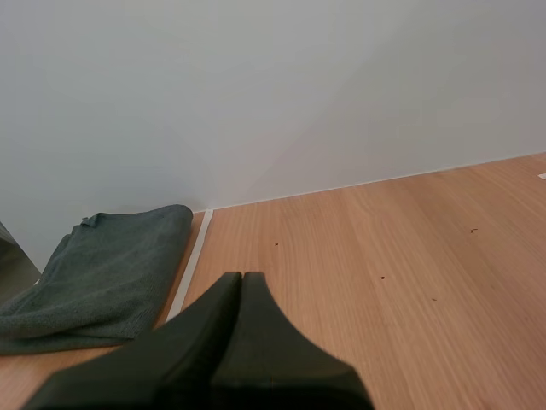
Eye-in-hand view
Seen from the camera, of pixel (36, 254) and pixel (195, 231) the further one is pixel (36, 254).
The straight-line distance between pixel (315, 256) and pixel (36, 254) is 19.4 in.
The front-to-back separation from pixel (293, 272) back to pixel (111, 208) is 6.5 in.
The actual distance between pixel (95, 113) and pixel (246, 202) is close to 9.3 in.
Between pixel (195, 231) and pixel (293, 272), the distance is 6.9 in.
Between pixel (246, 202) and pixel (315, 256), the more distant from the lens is pixel (246, 202).
